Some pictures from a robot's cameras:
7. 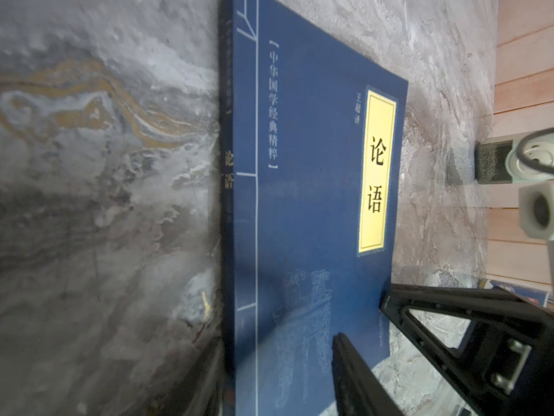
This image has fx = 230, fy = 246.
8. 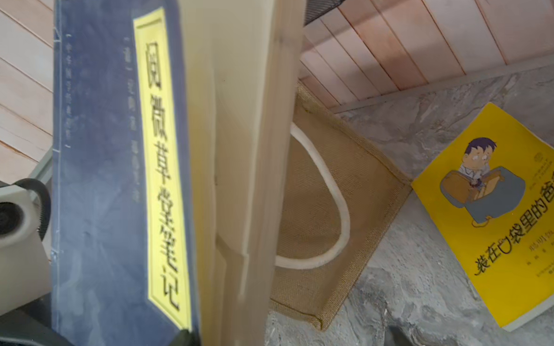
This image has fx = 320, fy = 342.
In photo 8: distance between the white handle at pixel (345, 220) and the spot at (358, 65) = 0.40 m
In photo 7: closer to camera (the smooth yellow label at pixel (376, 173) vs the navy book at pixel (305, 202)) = the navy book
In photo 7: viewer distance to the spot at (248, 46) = 0.09 m
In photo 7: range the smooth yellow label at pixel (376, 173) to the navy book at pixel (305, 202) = 0.07 m
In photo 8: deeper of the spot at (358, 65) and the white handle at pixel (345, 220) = the spot at (358, 65)
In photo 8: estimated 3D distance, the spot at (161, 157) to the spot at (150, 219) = 0.03 m
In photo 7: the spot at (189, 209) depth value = 0.09 m
